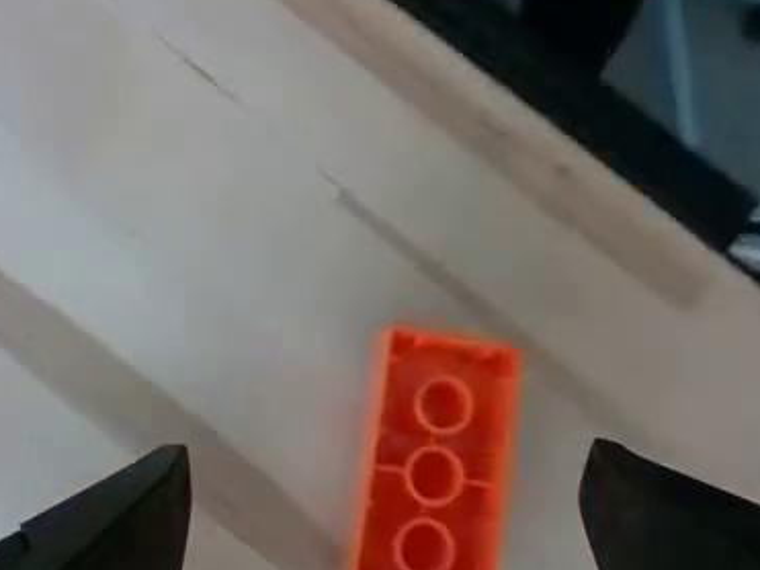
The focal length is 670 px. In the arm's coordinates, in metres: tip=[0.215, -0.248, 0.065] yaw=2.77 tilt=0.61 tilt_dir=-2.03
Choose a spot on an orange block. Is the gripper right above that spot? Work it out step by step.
Orange block: at (423, 562)
Where the gripper would land: (348, 499)
Offset right in the image ≈ 0.016 m
Offset up in the image ≈ -0.014 m
Image right, in the arm's axes = (cos(yaw), sin(yaw)) = (cos(2.77), sin(2.77)) = (-0.932, 0.363)
Image up, in the arm's axes = (-sin(yaw), cos(yaw)) = (-0.363, -0.932)
Move = offset right × image right + offset up × image up = 0.016 × (-0.932, 0.363) + (-0.014) × (-0.363, -0.932) = (-0.010, 0.019) m
New position = tip + move = (0.215, -0.248) + (-0.010, 0.019) = (0.205, -0.229) m
Distance to move = √((-0.010)² + 0.019²) = 0.021 m
Lined up (within 0.02 m)? 0.021 ≥ 0.02, so no
